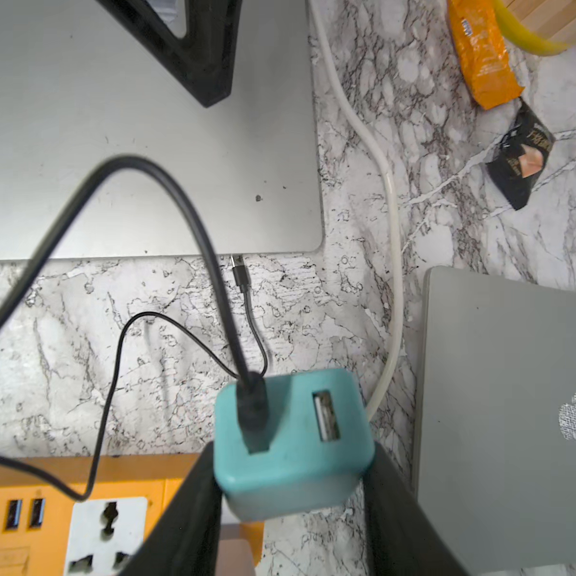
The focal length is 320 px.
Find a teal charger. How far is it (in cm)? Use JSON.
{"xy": [303, 474], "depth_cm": 7.4}
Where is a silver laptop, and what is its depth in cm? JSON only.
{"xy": [546, 437], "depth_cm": 28.1}
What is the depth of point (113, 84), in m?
0.199
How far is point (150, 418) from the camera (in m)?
0.199
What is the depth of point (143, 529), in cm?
16.7
